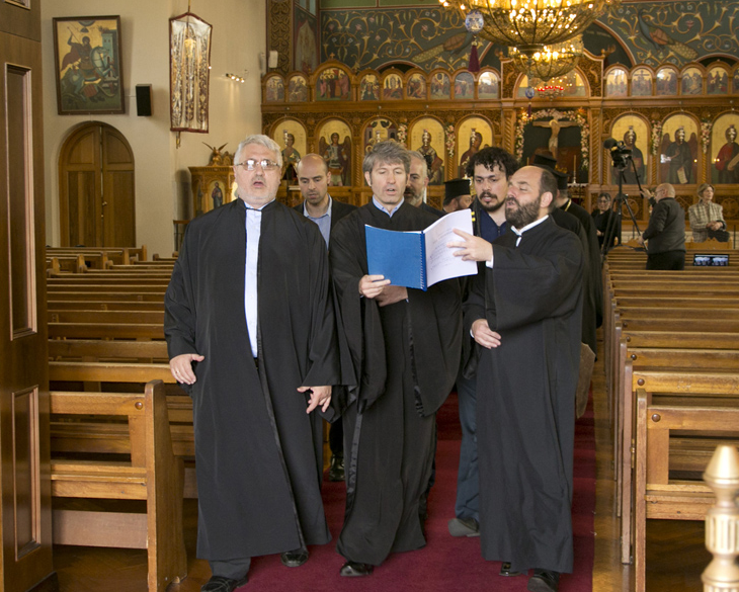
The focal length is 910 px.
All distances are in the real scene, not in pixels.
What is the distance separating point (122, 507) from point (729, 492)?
391 cm

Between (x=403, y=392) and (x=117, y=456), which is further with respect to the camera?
(x=117, y=456)

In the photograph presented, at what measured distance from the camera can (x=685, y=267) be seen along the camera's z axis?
1088cm

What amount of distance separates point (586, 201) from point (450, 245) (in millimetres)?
15752

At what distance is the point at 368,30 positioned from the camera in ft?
72.5

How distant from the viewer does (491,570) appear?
3.82 m

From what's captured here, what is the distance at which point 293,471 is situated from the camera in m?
3.73

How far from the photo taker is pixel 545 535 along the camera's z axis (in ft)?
11.6

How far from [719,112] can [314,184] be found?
15201mm

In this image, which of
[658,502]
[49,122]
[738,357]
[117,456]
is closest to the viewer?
[658,502]

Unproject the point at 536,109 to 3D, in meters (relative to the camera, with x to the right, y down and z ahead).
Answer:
(3.40, -3.80, 18.65)

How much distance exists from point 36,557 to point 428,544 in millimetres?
1659

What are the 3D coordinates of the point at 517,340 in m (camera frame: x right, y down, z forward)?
(0.59, 0.18, 3.64)

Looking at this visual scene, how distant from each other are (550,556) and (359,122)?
1548cm

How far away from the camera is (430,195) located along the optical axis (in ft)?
58.7

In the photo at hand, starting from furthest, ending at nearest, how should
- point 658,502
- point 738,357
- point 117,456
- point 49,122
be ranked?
1. point 49,122
2. point 117,456
3. point 738,357
4. point 658,502

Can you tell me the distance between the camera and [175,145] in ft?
50.5

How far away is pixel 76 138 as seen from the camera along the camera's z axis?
15.7 m

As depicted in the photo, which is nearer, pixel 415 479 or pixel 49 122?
pixel 415 479

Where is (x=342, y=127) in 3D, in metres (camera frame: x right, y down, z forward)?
(-0.54, -3.40, 18.35)

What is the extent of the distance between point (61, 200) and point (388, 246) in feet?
44.6

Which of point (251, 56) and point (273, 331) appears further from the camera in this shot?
point (251, 56)

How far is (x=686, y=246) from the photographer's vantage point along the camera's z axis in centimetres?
1488
